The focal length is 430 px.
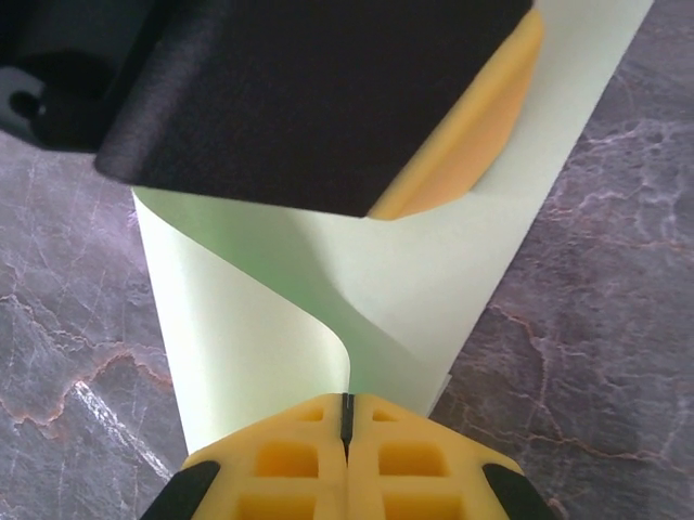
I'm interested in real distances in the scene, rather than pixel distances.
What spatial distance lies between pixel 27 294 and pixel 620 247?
0.587 feet

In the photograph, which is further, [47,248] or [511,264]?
[47,248]

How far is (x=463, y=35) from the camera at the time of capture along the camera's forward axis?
0.05 metres

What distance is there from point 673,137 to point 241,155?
0.08 metres

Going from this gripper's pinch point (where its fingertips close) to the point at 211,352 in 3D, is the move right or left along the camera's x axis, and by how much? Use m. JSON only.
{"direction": "left", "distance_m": 0.036}

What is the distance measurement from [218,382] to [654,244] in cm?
10.2

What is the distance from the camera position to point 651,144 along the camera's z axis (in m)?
0.08

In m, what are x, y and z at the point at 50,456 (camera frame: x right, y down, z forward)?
(-0.101, 0.067, 0.140)

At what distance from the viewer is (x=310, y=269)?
4.10 inches

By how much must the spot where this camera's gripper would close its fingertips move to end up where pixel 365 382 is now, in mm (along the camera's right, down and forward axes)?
(3, -5, 7)

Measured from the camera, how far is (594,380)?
8.6 centimetres

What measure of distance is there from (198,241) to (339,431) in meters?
0.07

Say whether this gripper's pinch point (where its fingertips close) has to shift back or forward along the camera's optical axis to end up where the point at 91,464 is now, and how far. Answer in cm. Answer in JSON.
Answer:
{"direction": "forward", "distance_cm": 4.0}

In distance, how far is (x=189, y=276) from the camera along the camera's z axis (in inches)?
4.41

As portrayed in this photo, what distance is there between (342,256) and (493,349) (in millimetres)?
41

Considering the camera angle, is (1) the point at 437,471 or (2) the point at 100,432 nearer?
(1) the point at 437,471

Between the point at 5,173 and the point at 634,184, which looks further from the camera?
the point at 5,173

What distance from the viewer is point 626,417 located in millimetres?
84

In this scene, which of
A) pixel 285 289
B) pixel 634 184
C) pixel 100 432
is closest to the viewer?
pixel 634 184

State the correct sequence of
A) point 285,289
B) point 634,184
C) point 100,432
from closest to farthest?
point 634,184 < point 285,289 < point 100,432

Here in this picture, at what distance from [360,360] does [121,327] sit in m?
0.08

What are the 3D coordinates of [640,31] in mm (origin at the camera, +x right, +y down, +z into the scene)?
(58, -45, 85)

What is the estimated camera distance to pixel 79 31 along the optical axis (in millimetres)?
48

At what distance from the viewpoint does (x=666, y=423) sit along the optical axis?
0.08 metres

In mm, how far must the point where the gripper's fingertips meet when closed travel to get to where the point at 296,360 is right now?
19

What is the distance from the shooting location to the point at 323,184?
0.06 m

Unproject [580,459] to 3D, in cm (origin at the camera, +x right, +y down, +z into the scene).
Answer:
(4.7, 4.2, 8.6)
